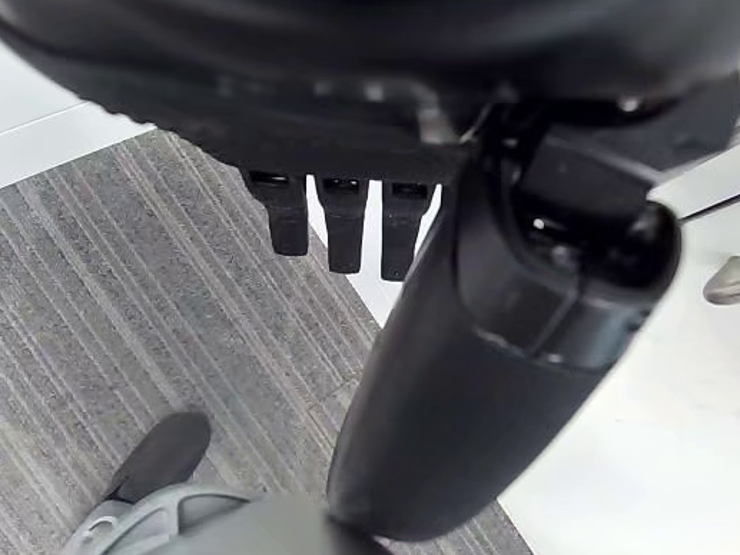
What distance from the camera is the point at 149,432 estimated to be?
563mm

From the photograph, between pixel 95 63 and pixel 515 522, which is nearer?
pixel 95 63

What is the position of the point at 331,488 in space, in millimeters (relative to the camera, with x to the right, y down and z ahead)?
(-8, 45, 93)

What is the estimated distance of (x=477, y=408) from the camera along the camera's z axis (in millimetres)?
60

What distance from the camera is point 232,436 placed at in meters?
0.585

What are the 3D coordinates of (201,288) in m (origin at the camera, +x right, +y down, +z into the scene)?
(-0.231, 0.015, 0.620)

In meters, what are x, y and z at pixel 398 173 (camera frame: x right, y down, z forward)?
(0.005, -0.020, 0.082)

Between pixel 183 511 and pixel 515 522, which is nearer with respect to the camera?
pixel 183 511

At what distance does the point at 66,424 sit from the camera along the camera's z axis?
0.549 m

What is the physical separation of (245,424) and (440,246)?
596 millimetres

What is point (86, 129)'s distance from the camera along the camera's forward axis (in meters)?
0.575

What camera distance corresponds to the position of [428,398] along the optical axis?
6.3 cm

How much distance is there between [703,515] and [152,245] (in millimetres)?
688

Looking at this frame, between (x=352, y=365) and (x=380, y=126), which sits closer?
(x=380, y=126)

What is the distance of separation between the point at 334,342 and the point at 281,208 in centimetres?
52.3

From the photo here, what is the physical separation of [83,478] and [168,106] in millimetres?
629

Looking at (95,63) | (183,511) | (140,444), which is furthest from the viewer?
(140,444)

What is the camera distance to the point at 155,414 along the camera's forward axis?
57.2cm

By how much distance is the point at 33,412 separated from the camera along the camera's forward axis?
1.791 ft

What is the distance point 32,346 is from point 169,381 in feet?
0.524

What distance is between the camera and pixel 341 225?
0.146 metres

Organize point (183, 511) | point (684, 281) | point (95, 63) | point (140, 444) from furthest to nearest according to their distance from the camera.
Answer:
point (140, 444), point (684, 281), point (183, 511), point (95, 63)

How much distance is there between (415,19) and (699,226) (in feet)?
0.767
